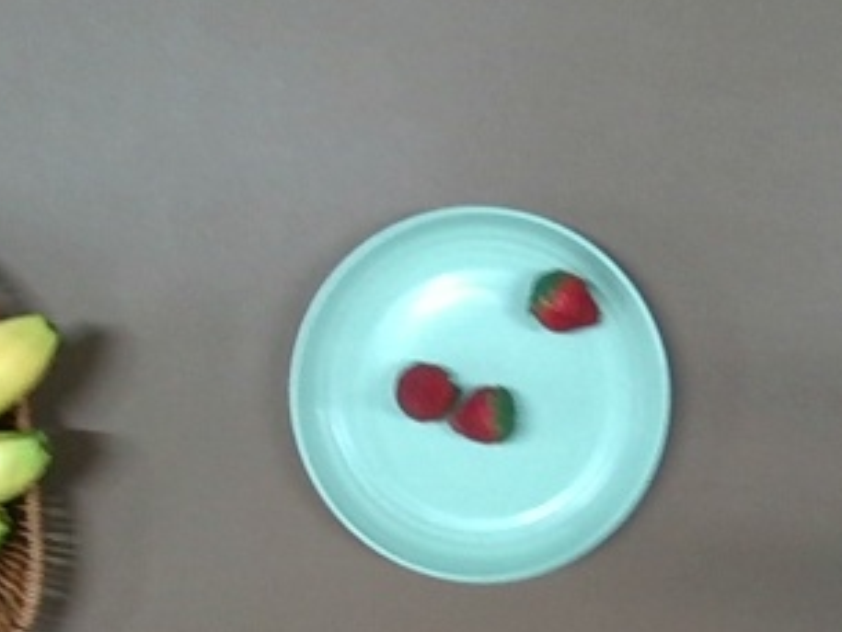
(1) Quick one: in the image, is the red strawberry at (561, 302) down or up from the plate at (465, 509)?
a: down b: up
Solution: b: up
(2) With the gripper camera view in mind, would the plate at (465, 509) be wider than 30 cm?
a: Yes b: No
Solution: b: No
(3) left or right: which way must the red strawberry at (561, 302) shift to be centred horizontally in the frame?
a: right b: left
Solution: b: left
